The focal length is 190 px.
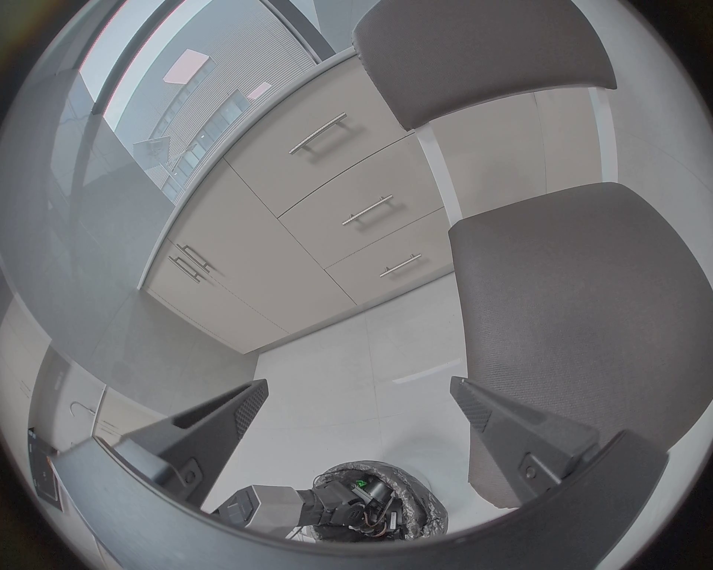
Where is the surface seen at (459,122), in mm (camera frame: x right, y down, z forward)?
(251, -395, 343)

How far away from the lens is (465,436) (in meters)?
0.392

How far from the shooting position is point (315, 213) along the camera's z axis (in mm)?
501

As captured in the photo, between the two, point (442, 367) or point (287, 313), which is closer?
point (442, 367)

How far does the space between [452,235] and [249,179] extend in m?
0.486

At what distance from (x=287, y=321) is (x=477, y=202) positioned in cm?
84.7

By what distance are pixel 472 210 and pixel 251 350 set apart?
4.030 feet

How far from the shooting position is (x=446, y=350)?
58.1 centimetres

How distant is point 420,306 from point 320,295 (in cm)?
39.4

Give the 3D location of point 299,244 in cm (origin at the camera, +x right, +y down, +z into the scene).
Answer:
(-17.2, -12.4, 56.3)

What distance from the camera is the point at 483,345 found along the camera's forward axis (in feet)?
0.528

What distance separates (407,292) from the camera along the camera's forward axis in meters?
0.825

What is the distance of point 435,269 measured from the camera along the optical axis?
667 mm

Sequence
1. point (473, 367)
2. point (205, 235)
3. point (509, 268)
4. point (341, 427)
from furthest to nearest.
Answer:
point (341, 427) > point (205, 235) > point (509, 268) > point (473, 367)

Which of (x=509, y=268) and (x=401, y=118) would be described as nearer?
(x=509, y=268)

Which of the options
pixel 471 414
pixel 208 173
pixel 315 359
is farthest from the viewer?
pixel 315 359

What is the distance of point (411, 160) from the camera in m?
0.415

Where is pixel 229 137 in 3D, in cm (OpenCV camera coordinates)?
(-29.0, -33.9, 32.2)

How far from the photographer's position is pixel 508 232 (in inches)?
8.51

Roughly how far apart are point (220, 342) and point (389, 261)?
39.15 inches

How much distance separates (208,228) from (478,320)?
27.35 inches

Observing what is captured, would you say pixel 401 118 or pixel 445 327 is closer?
pixel 401 118

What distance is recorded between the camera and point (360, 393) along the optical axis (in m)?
0.645
